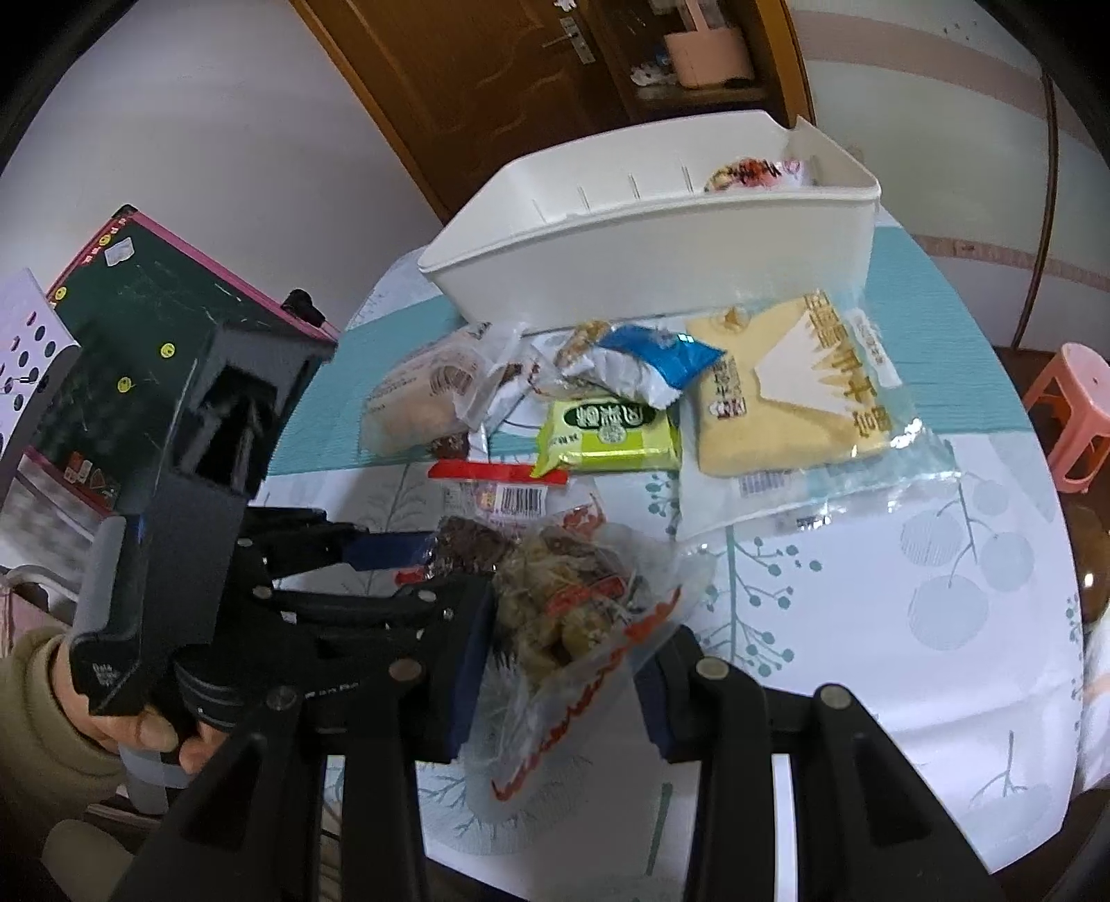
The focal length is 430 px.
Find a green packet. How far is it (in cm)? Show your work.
Location: (599, 434)
Edges: (538, 437), (677, 430)
Size in the image = sqrt((677 - 538)^2 + (437 - 430)^2) = 139 px
Actual size: about 7.3 cm
Distance = focal length * actual size / size in the image = 430 * 7.3 / 139 = 22.6 cm
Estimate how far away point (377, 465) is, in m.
0.302
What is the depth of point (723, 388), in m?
0.188
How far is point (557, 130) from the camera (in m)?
1.089
